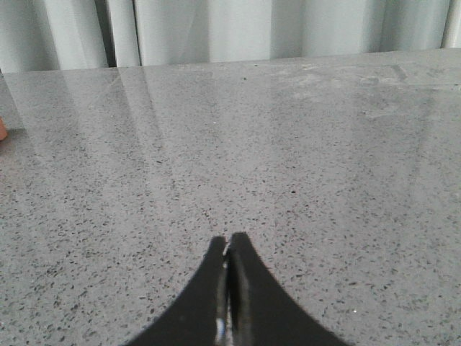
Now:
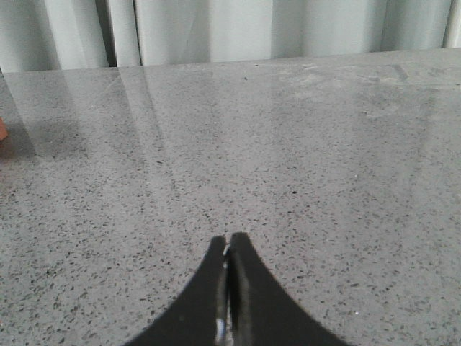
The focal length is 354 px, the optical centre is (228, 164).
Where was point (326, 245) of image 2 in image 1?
[325, 244]
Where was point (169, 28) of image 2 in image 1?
[169, 28]
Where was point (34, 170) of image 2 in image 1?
[34, 170]
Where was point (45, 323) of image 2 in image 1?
[45, 321]
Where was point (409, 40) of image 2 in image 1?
[408, 40]
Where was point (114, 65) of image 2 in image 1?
[113, 65]
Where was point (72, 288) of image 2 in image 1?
[72, 287]
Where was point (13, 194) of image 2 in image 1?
[13, 193]
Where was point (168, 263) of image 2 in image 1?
[168, 262]
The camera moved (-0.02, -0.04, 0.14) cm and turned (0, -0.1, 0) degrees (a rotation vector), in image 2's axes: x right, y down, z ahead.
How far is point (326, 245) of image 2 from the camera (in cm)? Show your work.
Match in image 1: (325, 244)
Lens distortion: small
Without the rotation = (325, 244) rotated by (0, 0.1, 0) degrees = (326, 244)
Shift in y = 244 − 245 = -1 px, too small to triangulate
Depth by eye ≈ 21.7 cm
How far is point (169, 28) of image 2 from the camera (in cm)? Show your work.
Match in image 1: (169, 28)
Lens distortion: small
Without the rotation = (169, 28) rotated by (0, 0.1, 0) degrees = (170, 28)
Shift in x = 170 − 169 = 1 px, too small to triangulate
Depth by eye ≈ 60.6 cm
